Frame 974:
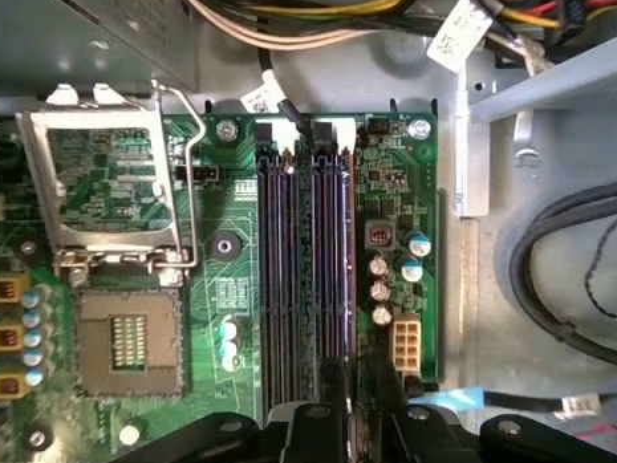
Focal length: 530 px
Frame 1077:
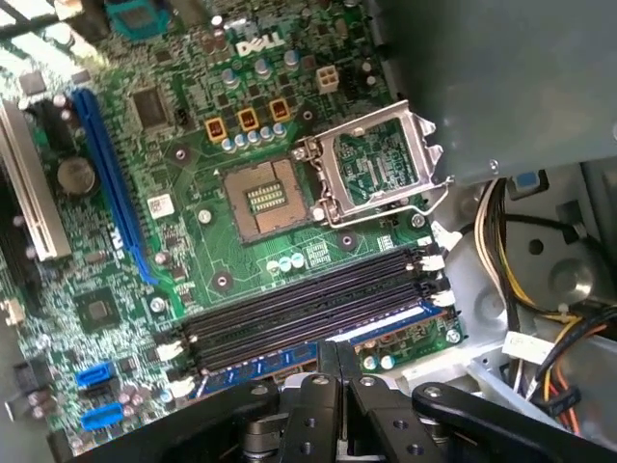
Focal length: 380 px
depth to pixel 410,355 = 22 centimetres
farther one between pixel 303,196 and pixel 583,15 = pixel 303,196
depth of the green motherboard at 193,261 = 22 centimetres
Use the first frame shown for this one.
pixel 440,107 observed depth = 20 centimetres
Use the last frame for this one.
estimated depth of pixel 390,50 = 22 centimetres
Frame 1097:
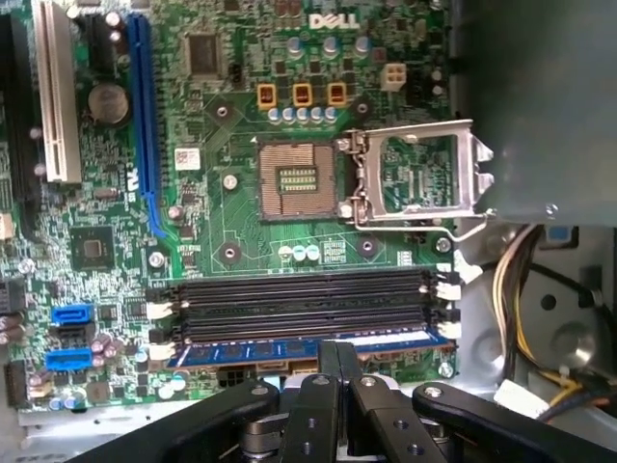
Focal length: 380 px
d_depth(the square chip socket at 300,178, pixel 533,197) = 5 centimetres
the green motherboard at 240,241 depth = 21 centimetres
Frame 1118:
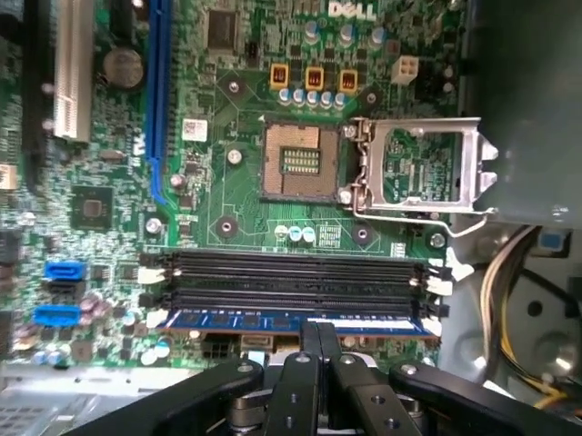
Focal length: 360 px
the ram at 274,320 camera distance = 19 centimetres
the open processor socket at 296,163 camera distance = 19 centimetres
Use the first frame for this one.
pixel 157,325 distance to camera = 20 centimetres
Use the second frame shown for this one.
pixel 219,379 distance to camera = 19 centimetres
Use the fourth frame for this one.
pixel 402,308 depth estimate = 20 centimetres
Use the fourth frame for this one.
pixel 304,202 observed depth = 20 centimetres
